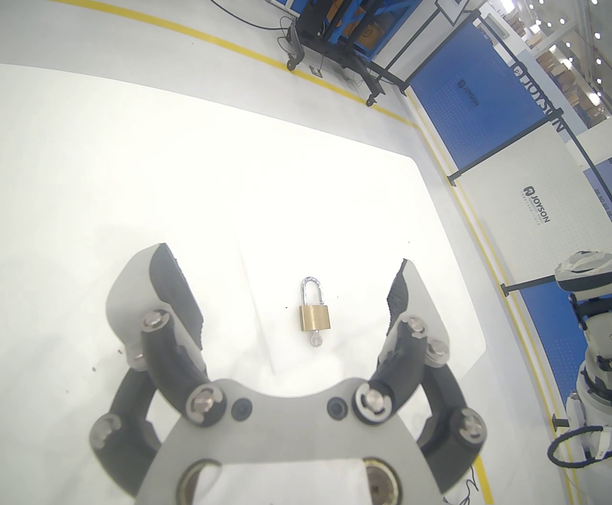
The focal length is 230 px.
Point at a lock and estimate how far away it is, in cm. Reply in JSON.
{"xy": [313, 316], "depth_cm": 31.2}
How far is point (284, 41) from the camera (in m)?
1.962
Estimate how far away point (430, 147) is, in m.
2.848
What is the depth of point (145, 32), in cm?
121.5
